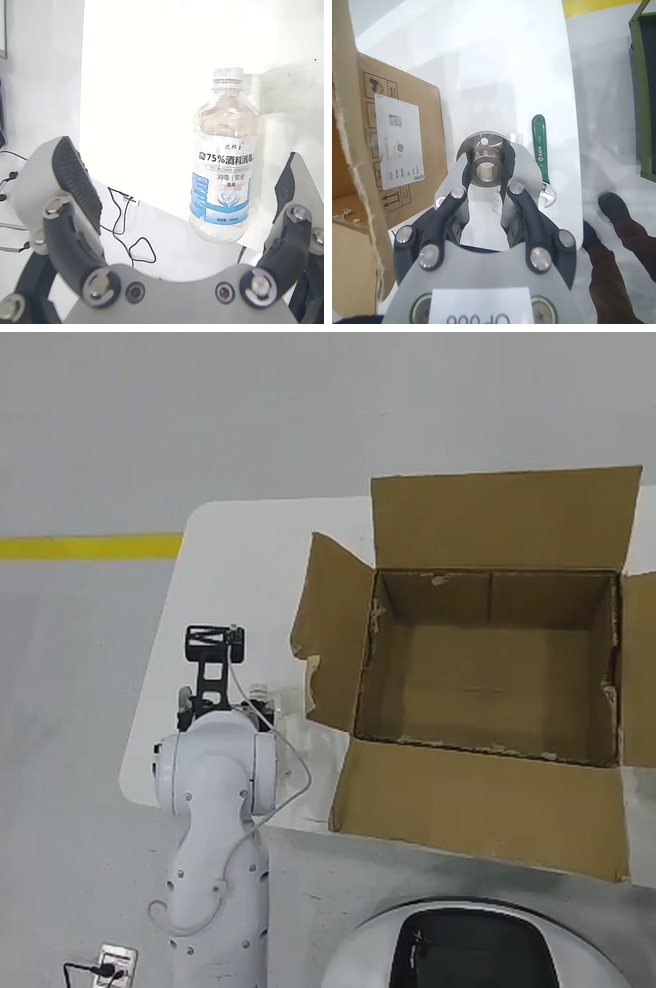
So how far away from us is the surface at <128, 158> in this picture? No need to be exact.
34 centimeters.
How far is the surface at <49, 106> from where the picture was taken? No need to be exact.
134 centimeters.
which of the surface at <204, 71> and the surface at <86, 121> does the camera see from farther away
The surface at <86, 121>.
So how far away from us is the surface at <116, 160> in this picture? No need to be exact.
35 centimeters.
Tell me the distance between the surface at <86, 121> and the surface at <204, 71>. No need to be exact.
22 centimeters.
From where this photo was taken, how far away is the surface at <109, 46>? No need to be exact.
30 centimeters.
